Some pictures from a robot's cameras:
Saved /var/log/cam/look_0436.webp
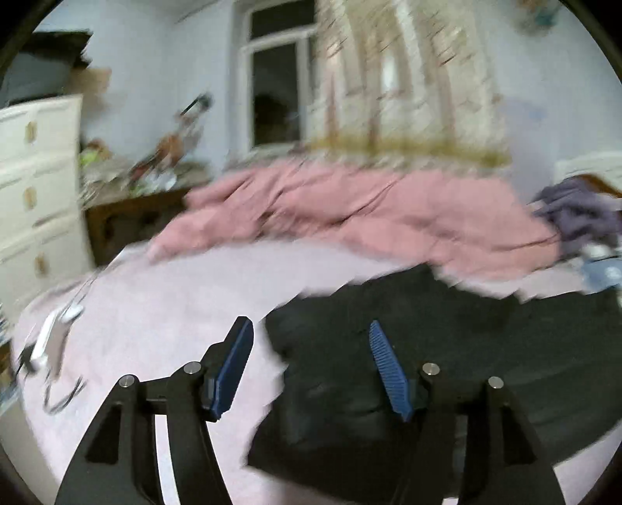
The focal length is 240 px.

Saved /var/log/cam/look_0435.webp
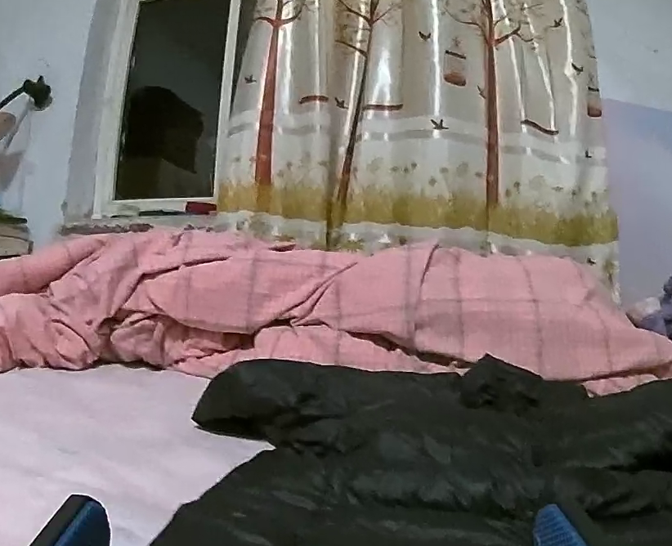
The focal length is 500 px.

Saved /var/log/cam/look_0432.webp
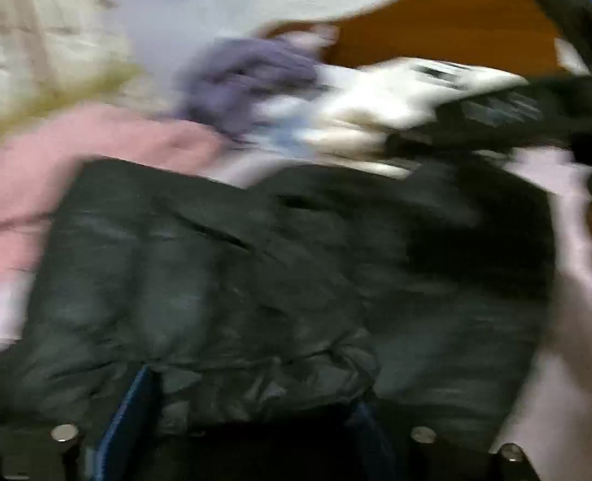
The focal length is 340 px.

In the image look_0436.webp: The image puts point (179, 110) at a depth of 1446 millimeters.
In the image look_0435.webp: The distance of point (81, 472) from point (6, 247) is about 1434 millimeters.
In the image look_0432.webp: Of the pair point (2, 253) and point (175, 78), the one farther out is point (175, 78).
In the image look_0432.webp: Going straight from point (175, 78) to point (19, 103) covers 684 millimeters.
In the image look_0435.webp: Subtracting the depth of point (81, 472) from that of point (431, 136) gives 901 millimeters.
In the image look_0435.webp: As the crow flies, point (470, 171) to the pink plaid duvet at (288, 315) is 773 millimeters.
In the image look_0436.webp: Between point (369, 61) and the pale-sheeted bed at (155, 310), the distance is 1495 millimeters.
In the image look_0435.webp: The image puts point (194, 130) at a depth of 1726 millimeters.
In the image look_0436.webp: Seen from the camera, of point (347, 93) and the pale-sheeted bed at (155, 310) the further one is point (347, 93).
